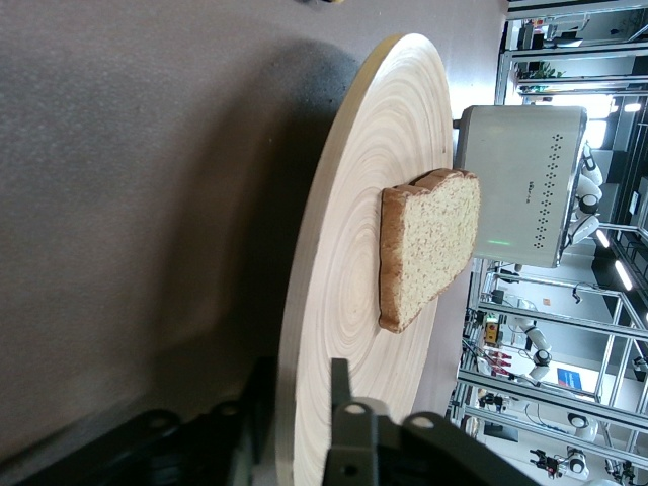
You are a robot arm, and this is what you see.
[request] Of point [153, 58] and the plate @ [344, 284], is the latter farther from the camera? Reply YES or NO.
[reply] YES
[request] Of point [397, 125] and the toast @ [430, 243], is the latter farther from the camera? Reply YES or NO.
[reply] YES
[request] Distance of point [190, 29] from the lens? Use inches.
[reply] I'd estimate 5.0 inches.
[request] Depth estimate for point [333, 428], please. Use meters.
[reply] Roughly 0.109 meters.
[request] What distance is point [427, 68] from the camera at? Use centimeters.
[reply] Roughly 24.1 centimeters.
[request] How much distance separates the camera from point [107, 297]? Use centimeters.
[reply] I'd estimate 11.3 centimeters.
